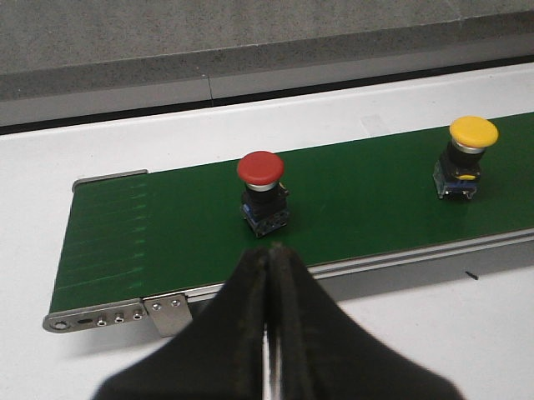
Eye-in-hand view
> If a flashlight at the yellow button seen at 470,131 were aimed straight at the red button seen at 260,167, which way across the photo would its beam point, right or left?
Left.
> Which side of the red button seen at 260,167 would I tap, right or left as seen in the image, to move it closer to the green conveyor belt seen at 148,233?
Right.
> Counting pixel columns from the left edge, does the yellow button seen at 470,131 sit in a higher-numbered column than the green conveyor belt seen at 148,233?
Yes.
